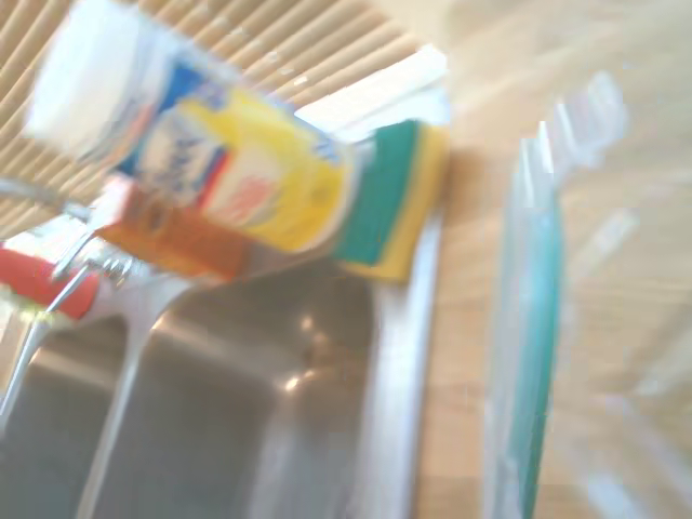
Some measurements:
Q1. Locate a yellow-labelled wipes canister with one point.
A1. (223, 161)

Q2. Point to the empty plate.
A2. I can't tell, because I don't see any empty plate.

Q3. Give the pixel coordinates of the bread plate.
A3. I can't answer that: there isn't a bread plate in the photo.

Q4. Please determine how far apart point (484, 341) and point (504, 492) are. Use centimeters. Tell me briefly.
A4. Roughly 8.0 cm in a straight line.

